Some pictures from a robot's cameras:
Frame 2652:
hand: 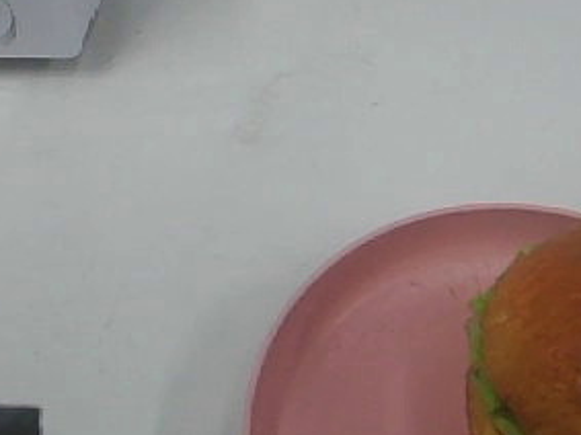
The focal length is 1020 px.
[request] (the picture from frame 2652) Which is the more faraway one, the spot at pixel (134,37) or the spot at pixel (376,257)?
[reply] The spot at pixel (134,37).
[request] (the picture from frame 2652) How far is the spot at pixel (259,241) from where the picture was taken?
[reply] Approximately 0.461 m.
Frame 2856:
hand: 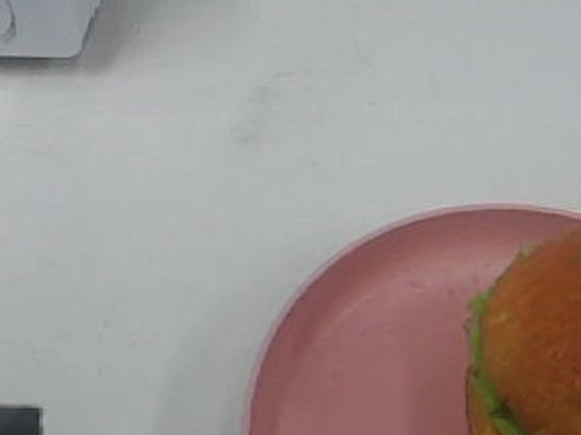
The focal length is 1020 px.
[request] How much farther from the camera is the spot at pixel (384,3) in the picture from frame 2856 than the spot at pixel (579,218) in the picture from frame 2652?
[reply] 0.155 m.
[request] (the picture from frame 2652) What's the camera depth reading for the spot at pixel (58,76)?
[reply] Approximately 0.537 m.
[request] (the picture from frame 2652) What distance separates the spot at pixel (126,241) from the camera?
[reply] Approximately 0.464 m.
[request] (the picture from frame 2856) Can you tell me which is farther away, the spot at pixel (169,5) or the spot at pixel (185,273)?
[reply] The spot at pixel (169,5).
